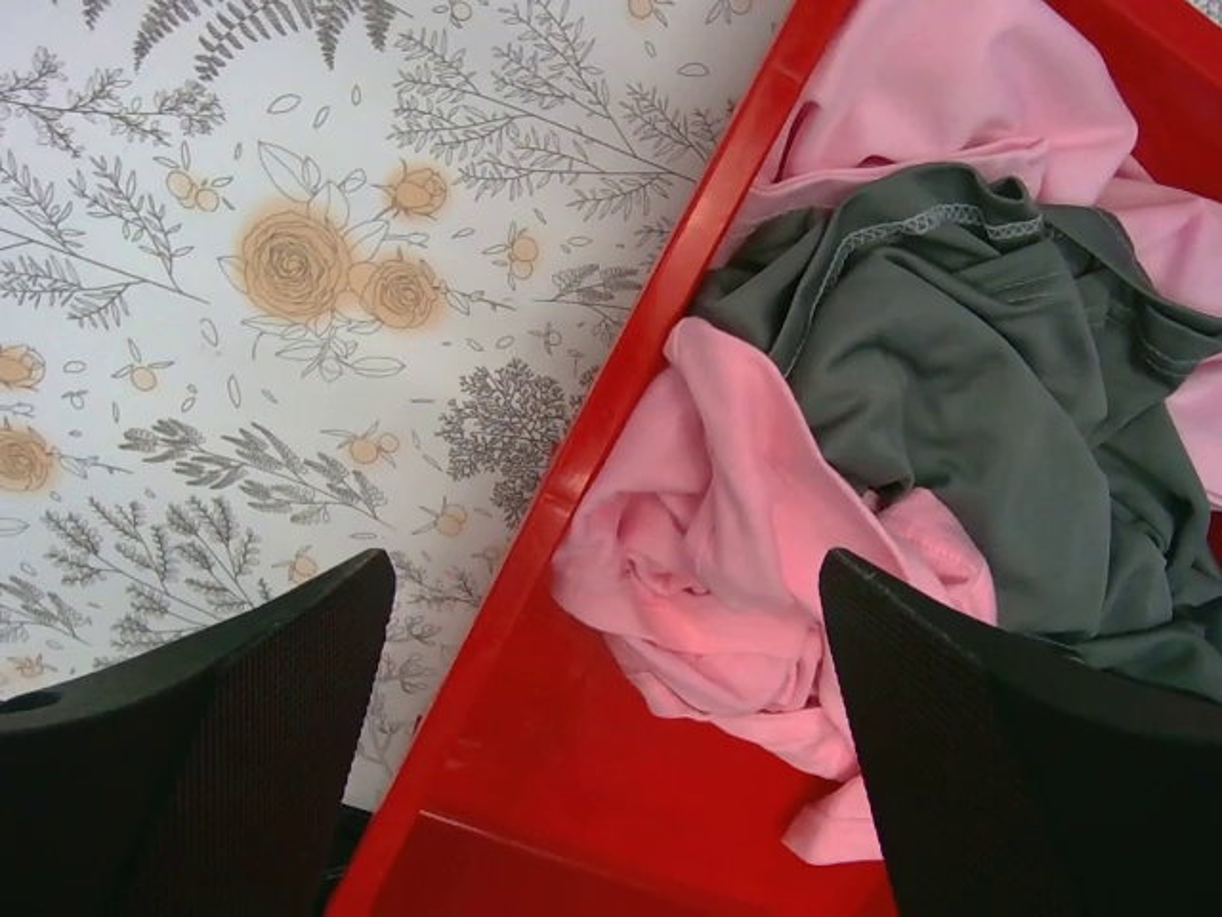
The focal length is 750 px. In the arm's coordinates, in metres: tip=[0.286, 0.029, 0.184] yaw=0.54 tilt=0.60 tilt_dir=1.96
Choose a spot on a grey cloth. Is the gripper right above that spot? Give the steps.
Grey cloth: at (974, 342)
Going straight down, the gripper lands at: (579, 444)
Error right in the image: about 0.128 m
Error up in the image: about 0.031 m
Image right, in the arm's axes = (cos(yaw), sin(yaw)) = (cos(0.54), sin(0.54)) = (0.858, 0.514)
Image up, in the arm's axes = (-sin(yaw), cos(yaw)) = (-0.514, 0.858)
Move = error right * image right + error up * image up = 0.128 * (0.858, 0.514) + 0.031 * (-0.514, 0.858) = (0.094, 0.092) m
Goal = tip + move = (0.286, 0.029) + (0.094, 0.092) = (0.380, 0.121) m
Length of the move = sqrt(0.094^2 + 0.092^2) = 0.132 m
Lined up (within 0.02 m)? 0.132 >= 0.02, so no
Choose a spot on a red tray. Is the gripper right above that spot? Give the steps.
Red tray: at (545, 797)
Going straight down, the gripper lands at: (579, 444)
Error right in the image: about -0.015 m
Error up in the image: about -0.195 m
Image right, in the arm's axes = (cos(yaw), sin(yaw)) = (cos(0.54), sin(0.54)) = (0.858, 0.514)
Image up, in the arm's axes = (-sin(yaw), cos(yaw)) = (-0.514, 0.858)
Move = error right * image right + error up * image up = -0.015 * (0.858, 0.514) + (-0.195) * (-0.514, 0.858) = (0.087, -0.175) m
Goal = tip + move = (0.286, 0.029) + (0.087, -0.175) = (0.373, -0.146) m
Length of the move = sqrt(0.087^2 + (-0.175)^2) = 0.195 m
Lined up (within 0.02 m)? 0.195 >= 0.02, so no
